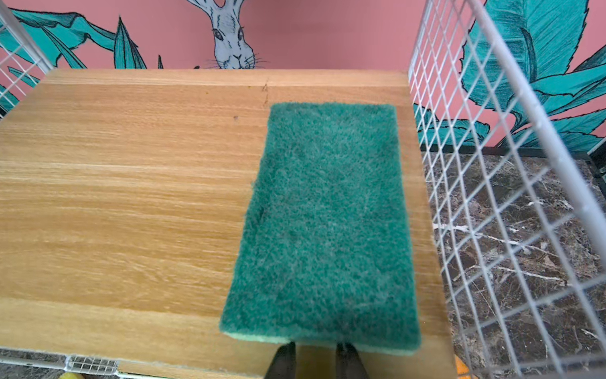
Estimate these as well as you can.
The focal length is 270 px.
When you look at this picture and think about how far things are from the camera, which would you say is nearer, the dark green-faced sponge at (x=327, y=227) or the spot at pixel (x=337, y=146)? Answer in a sentence. Answer: Looking at the dark green-faced sponge at (x=327, y=227) and the spot at pixel (x=337, y=146), what sits nearer the lens is the dark green-faced sponge at (x=327, y=227).
Is the spot at pixel (x=570, y=165) more remote from the camera than the spot at pixel (x=62, y=92)? Answer yes or no. Answer: no
Now find how far the spot at pixel (x=570, y=165) is from the dark green-faced sponge at (x=327, y=227). Answer in a sentence. Answer: From the dark green-faced sponge at (x=327, y=227) to the spot at pixel (x=570, y=165) it is 7.4 cm.
What's the straight distance from the spot at pixel (x=337, y=146) over to the spot at pixel (x=350, y=231)? Answer in a sentence. Answer: The actual distance between the spot at pixel (x=337, y=146) and the spot at pixel (x=350, y=231) is close to 4.5 cm.
I'd like the distance from the camera to the spot at pixel (x=218, y=27). Answer in a sentence. Answer: The depth of the spot at pixel (x=218, y=27) is 42.2 cm.
please estimate depth for the spot at pixel (x=58, y=311)
Answer in a sentence. Answer: From where the picture was taken, the spot at pixel (x=58, y=311) is about 12.2 cm away.
Estimate the distance that separates the spot at pixel (x=218, y=27) and the spot at pixel (x=367, y=188). Reply in plain English. Answer: Straight-line distance, the spot at pixel (x=218, y=27) to the spot at pixel (x=367, y=188): 40.8 cm.
depth of the spot at pixel (x=350, y=231)
Answer in a sentence. Answer: From where the picture was taken, the spot at pixel (x=350, y=231) is about 10.6 cm away.
